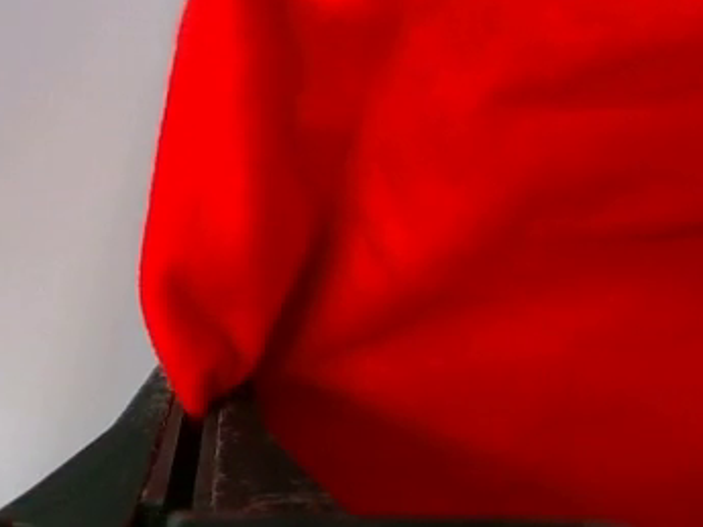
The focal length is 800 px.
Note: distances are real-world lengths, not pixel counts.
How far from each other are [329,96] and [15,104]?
0.339 feet

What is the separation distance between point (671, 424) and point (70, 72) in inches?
6.51

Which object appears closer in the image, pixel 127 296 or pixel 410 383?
pixel 410 383

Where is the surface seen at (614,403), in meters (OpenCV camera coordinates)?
(0.044, 0.024, 0.141)

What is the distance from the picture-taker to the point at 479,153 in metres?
0.14

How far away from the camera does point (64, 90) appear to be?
210 millimetres

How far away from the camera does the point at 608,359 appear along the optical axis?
0.14 meters

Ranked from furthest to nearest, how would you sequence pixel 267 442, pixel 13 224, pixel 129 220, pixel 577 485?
pixel 129 220 > pixel 13 224 > pixel 577 485 > pixel 267 442

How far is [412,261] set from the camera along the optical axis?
0.456 feet

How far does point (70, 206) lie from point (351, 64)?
0.12m

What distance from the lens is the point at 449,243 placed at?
0.458 ft

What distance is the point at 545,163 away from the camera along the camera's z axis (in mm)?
141

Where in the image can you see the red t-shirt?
(553, 206)

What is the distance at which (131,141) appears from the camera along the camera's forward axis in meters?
0.23

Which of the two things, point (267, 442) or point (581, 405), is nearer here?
point (267, 442)

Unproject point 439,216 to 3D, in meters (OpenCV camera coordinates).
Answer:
(0.014, -0.008, 0.140)

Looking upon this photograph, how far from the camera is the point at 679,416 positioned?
14.1 cm

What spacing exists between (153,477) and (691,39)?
0.11 m
